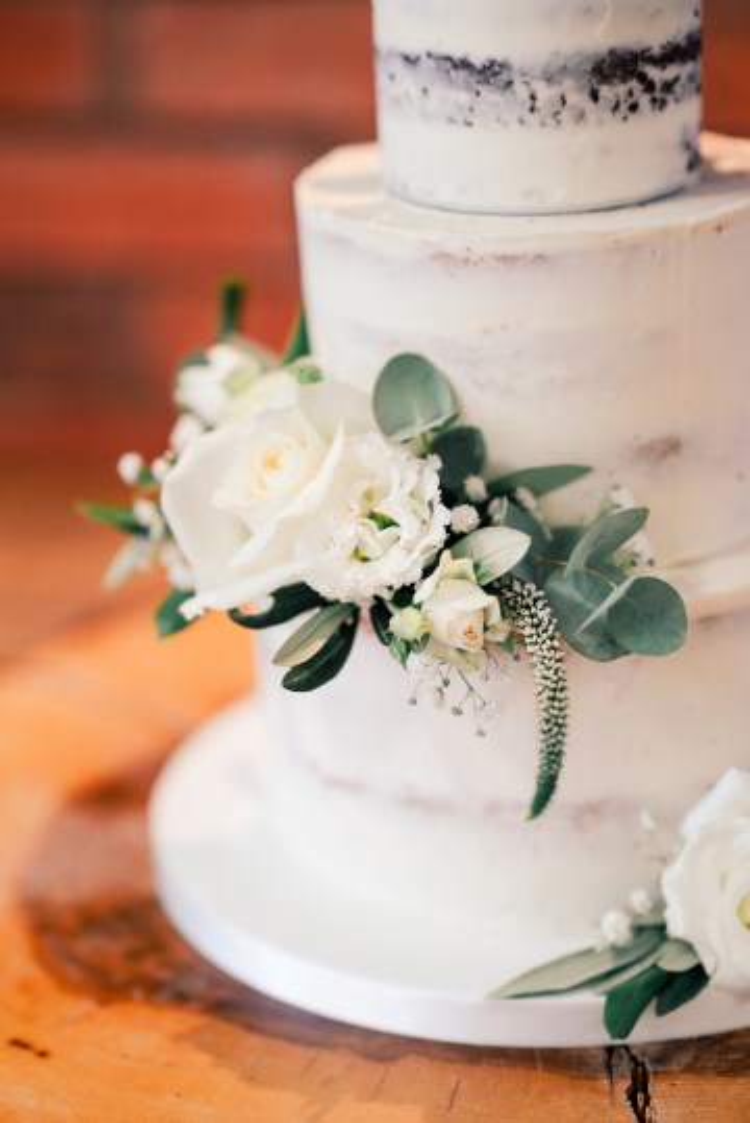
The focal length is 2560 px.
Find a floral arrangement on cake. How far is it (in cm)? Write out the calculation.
Pixel: (382, 532)
Opposite edges: (123, 457), (673, 649)
Size in pixels = √((673 − 123)² + (649 − 457)²) = 583 px
Real size ≈ 17.4 cm
Distance = focal length × real size ÷ size in pixels = 2560 × 17.4 ÷ 583 = 76.4 cm
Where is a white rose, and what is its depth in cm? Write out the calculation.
Pixel: (259, 494)
Opposite edges: (184, 611), (338, 384)
Size in pixels = √((338 − 184)² + (611 − 384)²) = 274 px
Real size ≈ 8.2 cm
Distance = focal length × real size ÷ size in pixels = 2560 × 8.2 ÷ 274 = 76.6 cm
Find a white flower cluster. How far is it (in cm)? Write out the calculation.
Pixel: (301, 498)
Opposite edges: (163, 492), (448, 513)
Size in pixels = √((448 − 163)² + (513 − 492)²) = 286 px
Real size ≈ 8.5 cm
Distance = focal length × real size ÷ size in pixels = 2560 × 8.5 ÷ 286 = 76.1 cm
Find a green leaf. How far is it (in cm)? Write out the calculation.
Pixel: (578, 969)
Opposite edges: (490, 996), (661, 940)
Size in pixels = √((661 − 490)² + (996 − 940)²) = 180 px
Real size ≈ 5.6 cm
Distance = focal length × real size ÷ size in pixels = 2560 × 5.6 ÷ 180 = 79.6 cm
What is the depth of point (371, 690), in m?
0.813
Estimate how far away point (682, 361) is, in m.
0.769
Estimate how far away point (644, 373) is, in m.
0.768
